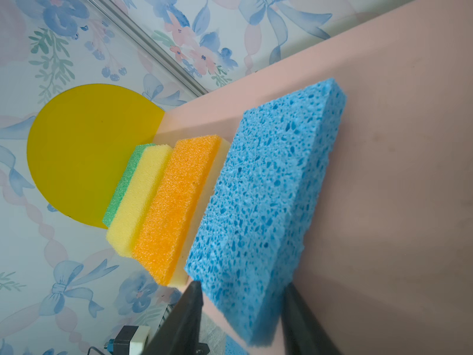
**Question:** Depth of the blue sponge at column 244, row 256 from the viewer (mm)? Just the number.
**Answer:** 96

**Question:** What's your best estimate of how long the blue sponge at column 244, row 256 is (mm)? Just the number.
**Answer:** 114

